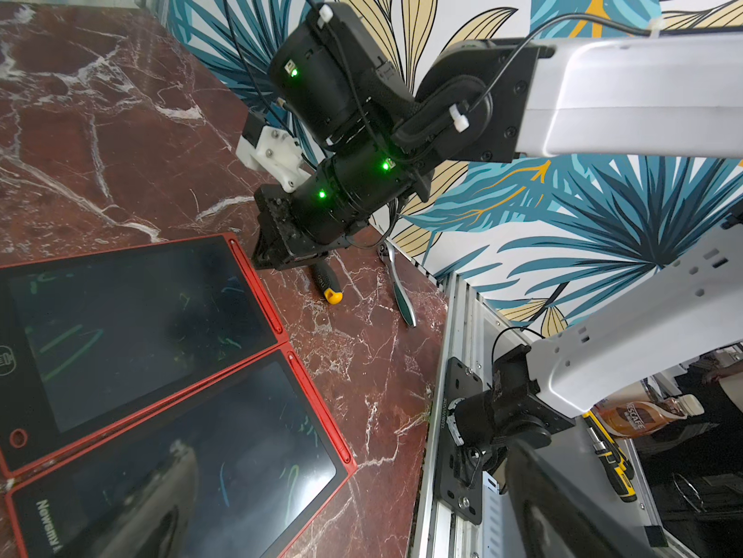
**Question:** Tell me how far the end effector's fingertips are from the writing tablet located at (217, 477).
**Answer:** Roughly 0.216 meters.

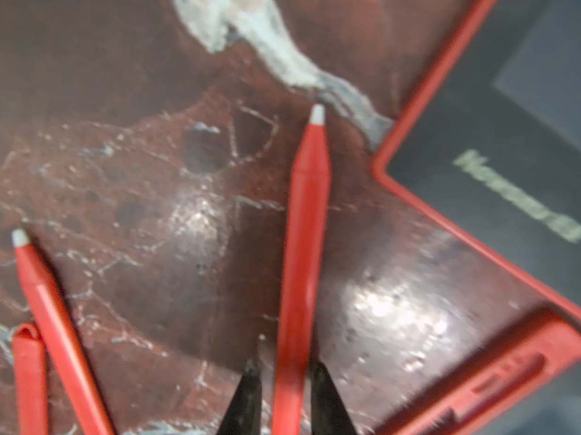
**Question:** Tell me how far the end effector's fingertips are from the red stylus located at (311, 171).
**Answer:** Roughly 0.061 meters.

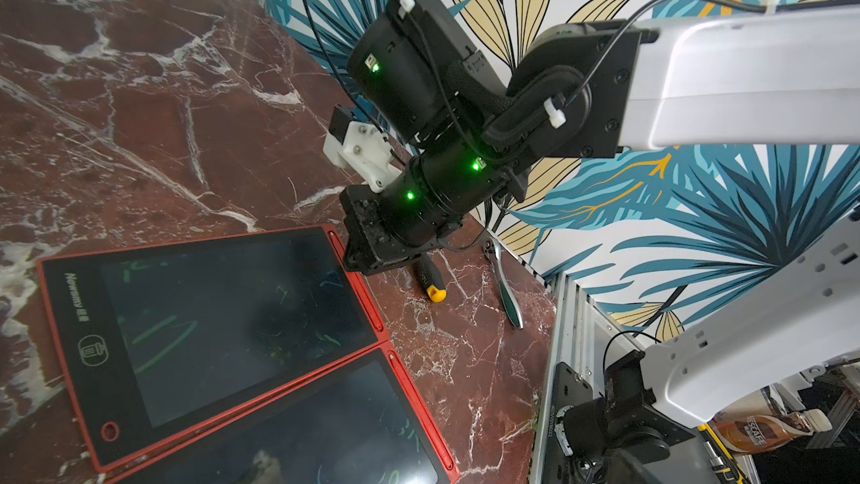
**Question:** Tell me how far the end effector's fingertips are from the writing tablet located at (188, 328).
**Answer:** Roughly 0.253 meters.

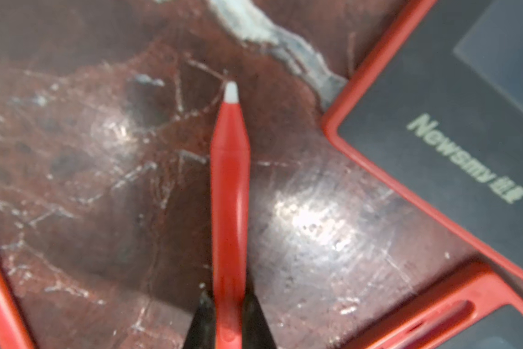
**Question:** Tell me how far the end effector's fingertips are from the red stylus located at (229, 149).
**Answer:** Roughly 0.053 meters.

